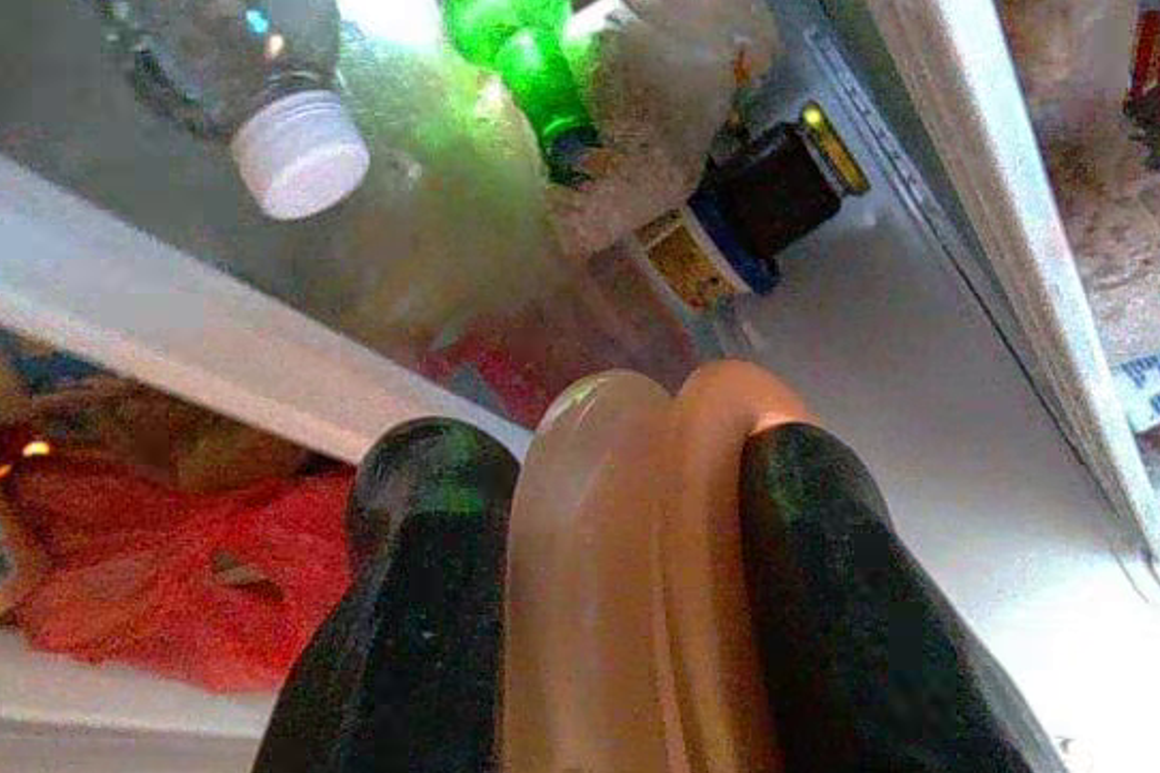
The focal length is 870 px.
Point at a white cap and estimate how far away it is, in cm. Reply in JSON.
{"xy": [300, 150], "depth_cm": 19.8}
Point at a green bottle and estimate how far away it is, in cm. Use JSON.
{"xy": [527, 35], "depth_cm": 42.2}
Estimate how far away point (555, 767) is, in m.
0.07
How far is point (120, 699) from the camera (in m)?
0.36
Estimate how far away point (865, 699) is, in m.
0.06
